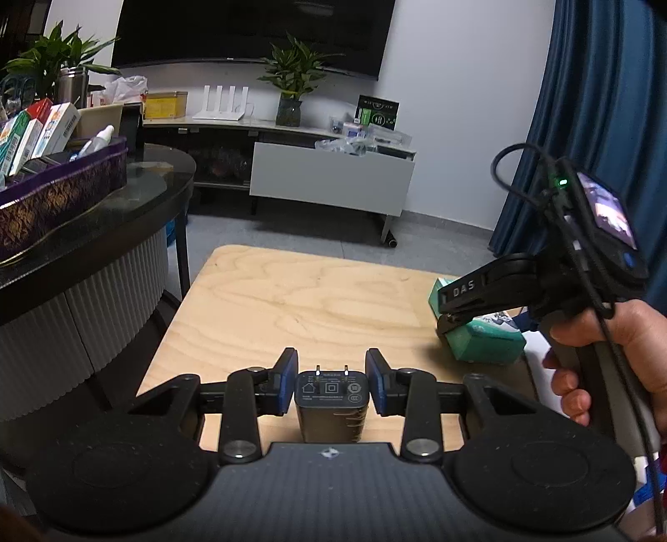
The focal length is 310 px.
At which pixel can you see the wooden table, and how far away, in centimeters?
[300,300], 31.9 centimeters

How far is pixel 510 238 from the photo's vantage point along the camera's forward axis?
1512mm

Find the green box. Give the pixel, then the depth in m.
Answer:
(480,338), 0.243 m

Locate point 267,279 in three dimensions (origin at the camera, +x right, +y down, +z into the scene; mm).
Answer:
(-70, -9, 340)

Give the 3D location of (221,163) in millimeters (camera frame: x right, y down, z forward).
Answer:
(-471, -533, 1214)

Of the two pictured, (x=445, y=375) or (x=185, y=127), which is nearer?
(x=445, y=375)

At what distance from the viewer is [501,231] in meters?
1.587

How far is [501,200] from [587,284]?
1863 millimetres

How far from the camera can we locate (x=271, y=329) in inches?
10.84

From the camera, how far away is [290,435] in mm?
191

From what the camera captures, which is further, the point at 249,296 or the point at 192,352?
the point at 249,296

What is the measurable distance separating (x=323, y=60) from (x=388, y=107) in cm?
38.9

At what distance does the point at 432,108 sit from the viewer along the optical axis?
1.380 metres

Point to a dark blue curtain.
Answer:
(600, 84)

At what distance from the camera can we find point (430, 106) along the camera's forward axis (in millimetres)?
1372

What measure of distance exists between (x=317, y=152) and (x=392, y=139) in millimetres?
439

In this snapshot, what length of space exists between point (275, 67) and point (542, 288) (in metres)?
1.457

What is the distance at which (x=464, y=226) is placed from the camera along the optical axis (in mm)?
1777

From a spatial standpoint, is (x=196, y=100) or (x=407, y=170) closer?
(x=407, y=170)

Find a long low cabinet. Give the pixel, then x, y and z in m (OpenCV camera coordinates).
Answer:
(329,171), at (-0.004, -0.433, 1.113)

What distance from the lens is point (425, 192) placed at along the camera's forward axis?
1671mm

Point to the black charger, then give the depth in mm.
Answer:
(332, 402), 115 mm
